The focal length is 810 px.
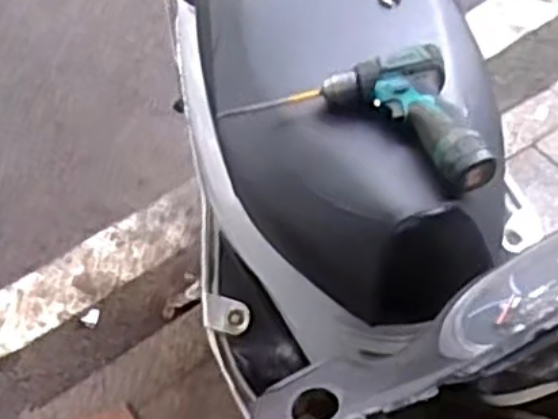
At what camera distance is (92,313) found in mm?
1669

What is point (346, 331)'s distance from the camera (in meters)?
1.050

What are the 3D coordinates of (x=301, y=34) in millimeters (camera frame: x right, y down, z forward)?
(29, -214, 1023)

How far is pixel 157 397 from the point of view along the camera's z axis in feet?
4.979

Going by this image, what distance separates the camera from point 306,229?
0.931m

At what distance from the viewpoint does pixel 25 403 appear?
1552 millimetres

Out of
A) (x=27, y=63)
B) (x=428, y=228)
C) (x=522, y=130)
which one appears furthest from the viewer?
(x=27, y=63)

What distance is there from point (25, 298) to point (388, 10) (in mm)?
1027

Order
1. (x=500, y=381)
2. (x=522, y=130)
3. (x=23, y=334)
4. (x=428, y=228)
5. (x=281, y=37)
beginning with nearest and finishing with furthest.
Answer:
(x=500, y=381) → (x=428, y=228) → (x=281, y=37) → (x=23, y=334) → (x=522, y=130)

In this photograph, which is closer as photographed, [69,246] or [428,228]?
[428,228]

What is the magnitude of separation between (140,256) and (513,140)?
2.859ft

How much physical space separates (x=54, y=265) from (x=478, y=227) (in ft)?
3.627

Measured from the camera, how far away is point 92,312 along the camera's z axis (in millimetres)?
1670

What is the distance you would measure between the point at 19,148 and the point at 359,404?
1611 millimetres

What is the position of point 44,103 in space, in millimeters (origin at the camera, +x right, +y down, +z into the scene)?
(-558, -247, 1987)

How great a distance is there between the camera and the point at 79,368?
1.589 metres

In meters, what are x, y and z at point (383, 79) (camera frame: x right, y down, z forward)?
(0.120, -0.146, 0.930)

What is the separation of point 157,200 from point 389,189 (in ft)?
3.402

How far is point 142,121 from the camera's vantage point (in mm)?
1966

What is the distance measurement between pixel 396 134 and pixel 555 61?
1.245 meters

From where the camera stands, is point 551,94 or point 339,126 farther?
point 551,94

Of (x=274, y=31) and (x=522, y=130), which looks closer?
(x=274, y=31)

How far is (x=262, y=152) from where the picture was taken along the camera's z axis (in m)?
0.971
